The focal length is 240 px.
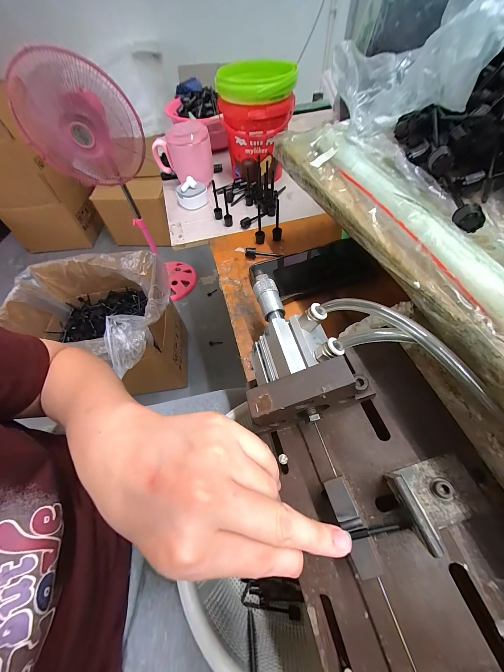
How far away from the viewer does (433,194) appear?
0.188 metres

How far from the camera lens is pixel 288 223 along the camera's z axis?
1.342 feet

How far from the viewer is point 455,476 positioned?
15.9cm

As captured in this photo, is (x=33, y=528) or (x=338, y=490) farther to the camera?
(x=33, y=528)

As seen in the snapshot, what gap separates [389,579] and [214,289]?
1.239 metres

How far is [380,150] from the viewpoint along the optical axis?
0.227 metres

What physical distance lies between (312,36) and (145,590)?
70.25 inches

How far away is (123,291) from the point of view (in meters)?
0.930

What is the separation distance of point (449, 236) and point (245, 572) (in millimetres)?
214

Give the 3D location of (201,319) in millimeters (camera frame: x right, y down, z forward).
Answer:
(-255, -85, 1209)

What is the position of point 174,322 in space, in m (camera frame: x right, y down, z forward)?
(-0.308, -0.054, 0.961)

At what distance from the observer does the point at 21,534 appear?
17.7 centimetres

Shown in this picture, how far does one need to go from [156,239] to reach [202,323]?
671 millimetres

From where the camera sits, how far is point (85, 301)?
94.5cm

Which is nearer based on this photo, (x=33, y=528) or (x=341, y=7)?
(x=33, y=528)

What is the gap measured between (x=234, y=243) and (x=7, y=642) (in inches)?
17.28

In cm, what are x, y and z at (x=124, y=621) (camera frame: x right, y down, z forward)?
(-13.8, 30.8, 25.9)

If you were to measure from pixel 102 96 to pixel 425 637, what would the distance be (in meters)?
1.150

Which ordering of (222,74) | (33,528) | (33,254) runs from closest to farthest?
1. (33,528)
2. (222,74)
3. (33,254)

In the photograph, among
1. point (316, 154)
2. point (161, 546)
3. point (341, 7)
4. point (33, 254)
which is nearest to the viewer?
point (161, 546)

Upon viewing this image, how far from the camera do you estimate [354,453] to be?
0.188m

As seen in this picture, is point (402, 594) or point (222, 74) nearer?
point (402, 594)

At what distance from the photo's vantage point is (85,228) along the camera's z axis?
1.555 meters
